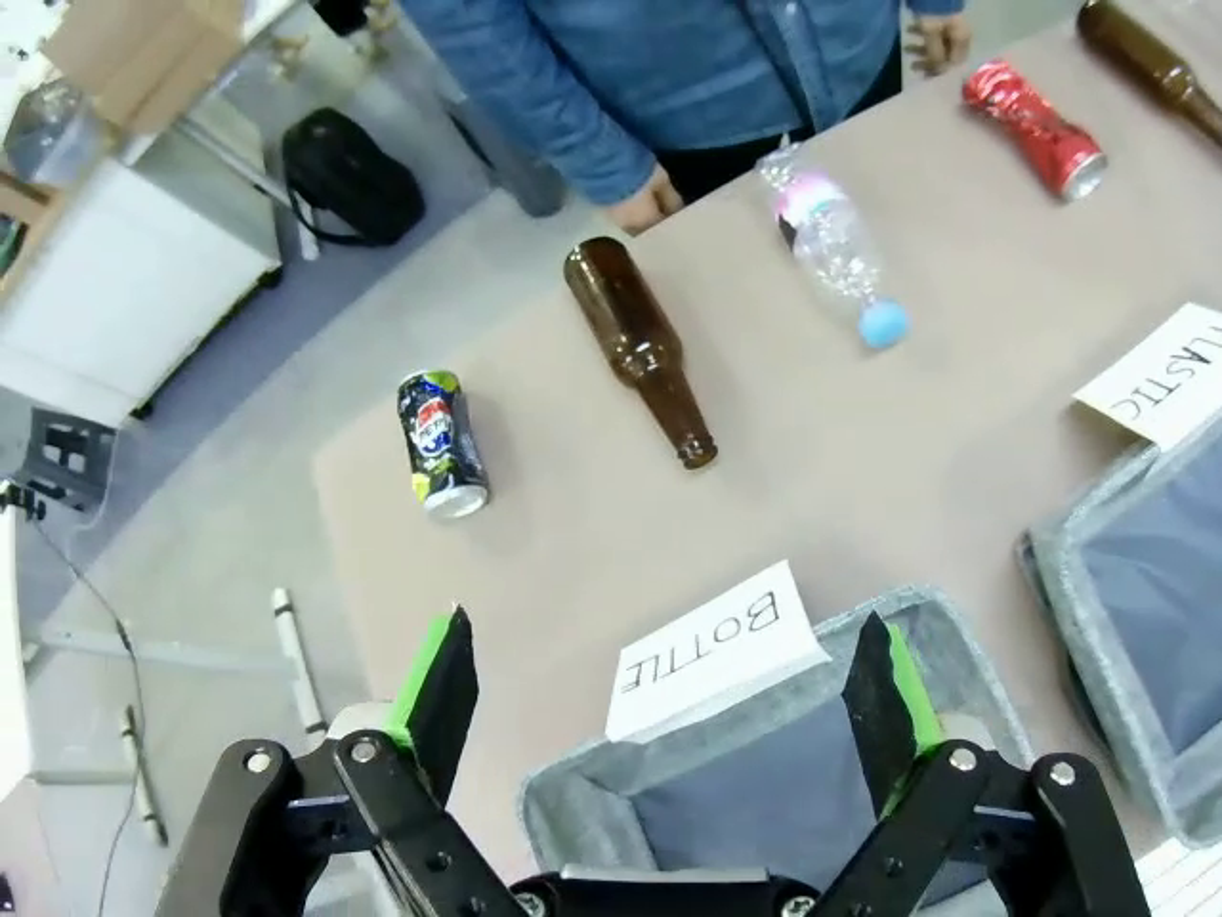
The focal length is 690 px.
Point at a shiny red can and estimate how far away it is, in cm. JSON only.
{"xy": [1032, 128], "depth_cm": 41.1}
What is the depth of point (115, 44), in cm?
116.0
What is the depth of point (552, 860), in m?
0.382
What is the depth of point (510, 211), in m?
1.827
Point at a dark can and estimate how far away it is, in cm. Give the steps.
Location: (442, 446)
Edge pixels: (419, 371), (461, 516)
Size in the image = √((461 − 419)² + (516 − 371)²) = 151 px
True size ≈ 12.1 cm
Depth = focal length × true size ÷ size in the image = 690 × 12.1 ÷ 151 = 55.3 cm
